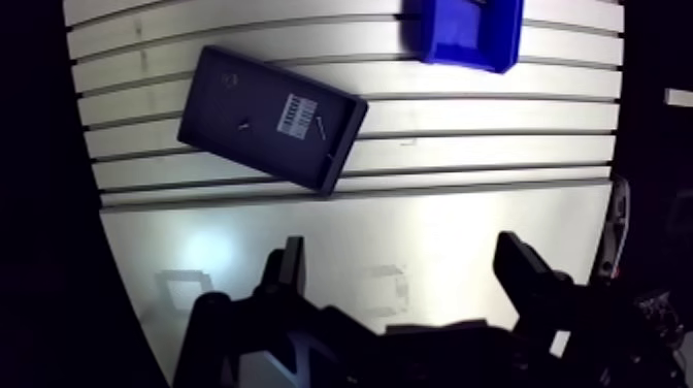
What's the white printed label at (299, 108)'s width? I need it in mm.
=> Roughly 36mm.
